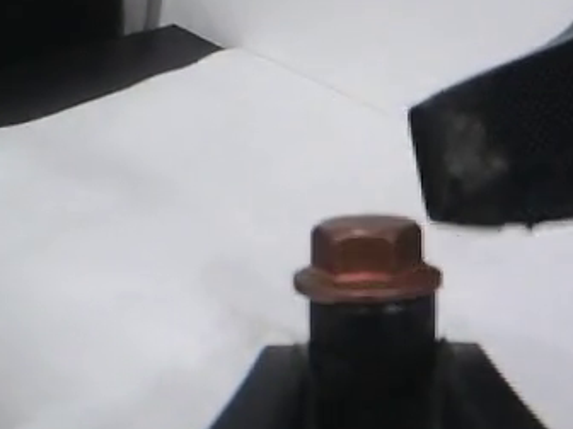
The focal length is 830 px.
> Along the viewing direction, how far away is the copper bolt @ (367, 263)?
111 millimeters
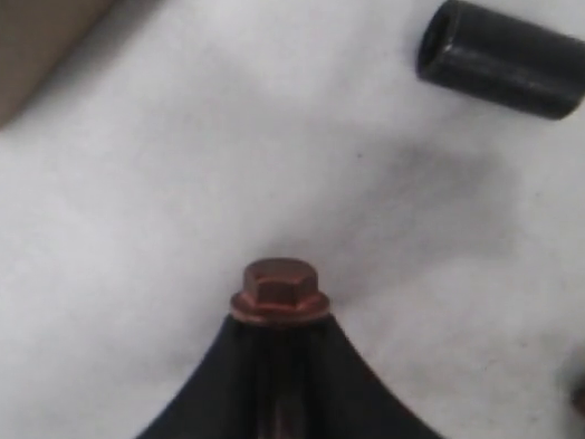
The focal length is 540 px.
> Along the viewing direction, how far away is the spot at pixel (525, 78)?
124 millimeters
